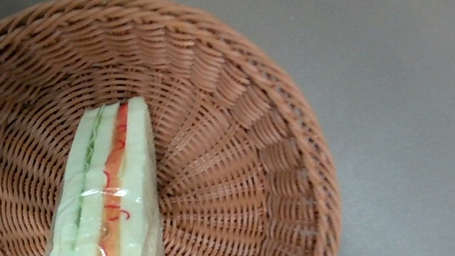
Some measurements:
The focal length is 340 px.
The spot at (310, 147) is 5.7 cm above the tabletop.
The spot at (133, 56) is 2.3 cm above the tabletop.
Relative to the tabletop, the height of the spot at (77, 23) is 5.1 cm.
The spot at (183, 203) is 1.6 cm above the tabletop.
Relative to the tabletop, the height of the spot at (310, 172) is 5.9 cm.
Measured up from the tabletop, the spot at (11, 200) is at 1.6 cm.
